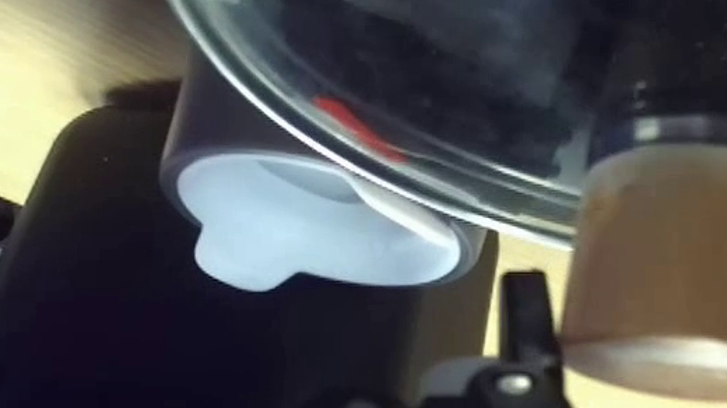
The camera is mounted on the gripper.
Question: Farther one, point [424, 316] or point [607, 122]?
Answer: point [424, 316]

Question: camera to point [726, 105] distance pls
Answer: 14.7cm

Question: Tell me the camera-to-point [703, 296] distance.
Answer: 13.1cm

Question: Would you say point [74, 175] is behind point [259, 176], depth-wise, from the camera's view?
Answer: yes

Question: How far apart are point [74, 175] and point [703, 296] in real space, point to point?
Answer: 29.8cm

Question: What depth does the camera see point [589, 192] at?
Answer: 15.4cm

